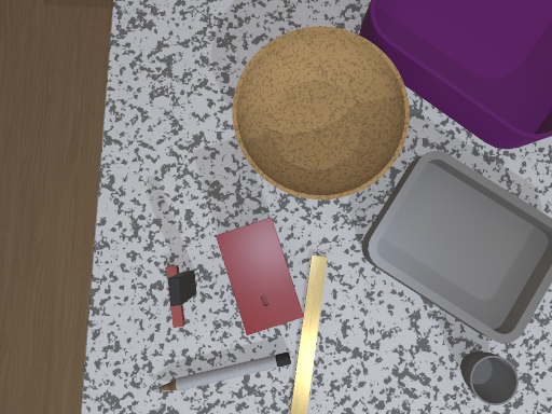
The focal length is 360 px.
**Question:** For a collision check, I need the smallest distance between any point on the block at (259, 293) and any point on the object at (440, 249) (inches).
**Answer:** 3.2

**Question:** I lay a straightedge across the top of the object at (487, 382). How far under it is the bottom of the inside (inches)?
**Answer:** 1.1

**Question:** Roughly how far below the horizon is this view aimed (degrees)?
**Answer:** 86

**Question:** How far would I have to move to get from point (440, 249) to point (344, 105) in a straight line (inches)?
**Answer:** 7.2

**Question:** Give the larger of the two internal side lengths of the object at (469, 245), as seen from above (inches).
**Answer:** 6.1

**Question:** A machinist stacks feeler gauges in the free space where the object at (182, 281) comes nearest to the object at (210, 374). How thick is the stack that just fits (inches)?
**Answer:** 3.1

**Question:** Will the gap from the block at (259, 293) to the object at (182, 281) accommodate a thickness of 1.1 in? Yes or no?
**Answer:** yes

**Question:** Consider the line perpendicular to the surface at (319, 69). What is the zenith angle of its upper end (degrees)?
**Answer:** 40

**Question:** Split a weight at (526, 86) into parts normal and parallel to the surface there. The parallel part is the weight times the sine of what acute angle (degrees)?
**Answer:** 0

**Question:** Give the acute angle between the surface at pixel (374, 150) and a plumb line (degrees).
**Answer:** 44

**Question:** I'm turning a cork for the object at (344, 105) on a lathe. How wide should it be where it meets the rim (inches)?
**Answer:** 6.4

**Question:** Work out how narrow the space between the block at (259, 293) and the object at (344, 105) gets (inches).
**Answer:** 1.1

